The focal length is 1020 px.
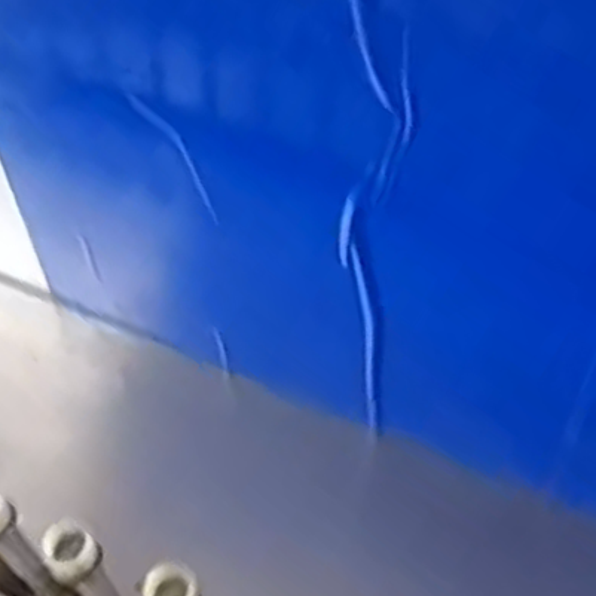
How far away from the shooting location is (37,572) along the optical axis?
0.564 m

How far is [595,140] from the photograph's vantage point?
0.853m

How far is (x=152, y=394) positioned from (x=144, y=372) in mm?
20

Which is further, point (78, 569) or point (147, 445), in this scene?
point (147, 445)

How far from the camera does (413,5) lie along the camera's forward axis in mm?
753

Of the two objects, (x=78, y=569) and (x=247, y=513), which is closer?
(x=78, y=569)

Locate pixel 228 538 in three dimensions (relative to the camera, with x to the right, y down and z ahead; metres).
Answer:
(-0.056, 0.193, 0.824)

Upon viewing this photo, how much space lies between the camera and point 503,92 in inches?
32.72

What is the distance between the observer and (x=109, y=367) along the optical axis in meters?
0.794

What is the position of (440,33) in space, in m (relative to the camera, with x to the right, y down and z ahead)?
(0.108, -0.201, 0.783)

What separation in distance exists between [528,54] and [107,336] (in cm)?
39.6

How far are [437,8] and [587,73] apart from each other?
145 mm

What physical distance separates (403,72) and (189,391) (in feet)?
0.966

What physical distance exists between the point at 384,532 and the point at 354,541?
0.034 m

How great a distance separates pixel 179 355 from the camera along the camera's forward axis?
0.775m

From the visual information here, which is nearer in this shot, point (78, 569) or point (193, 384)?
point (78, 569)

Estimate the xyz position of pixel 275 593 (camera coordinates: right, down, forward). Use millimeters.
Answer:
(-18, 234, 817)

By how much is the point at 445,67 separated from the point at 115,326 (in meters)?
0.327

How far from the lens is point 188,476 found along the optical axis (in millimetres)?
821

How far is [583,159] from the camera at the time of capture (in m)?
0.859

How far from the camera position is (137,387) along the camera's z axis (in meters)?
0.798
